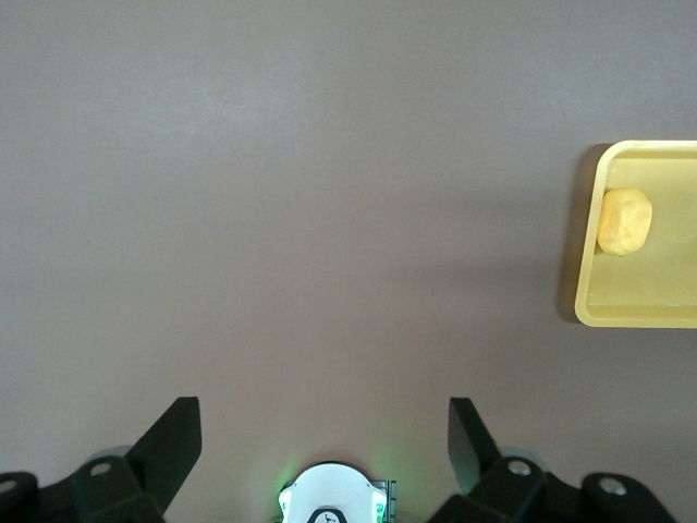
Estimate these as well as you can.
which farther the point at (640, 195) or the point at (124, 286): the point at (124, 286)
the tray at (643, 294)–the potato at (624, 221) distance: 14 centimeters
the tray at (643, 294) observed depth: 61 centimeters
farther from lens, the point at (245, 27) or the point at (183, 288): the point at (183, 288)
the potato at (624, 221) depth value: 54 centimeters
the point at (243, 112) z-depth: 56 centimeters
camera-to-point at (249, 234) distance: 61 centimeters
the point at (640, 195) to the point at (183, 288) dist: 65 centimeters
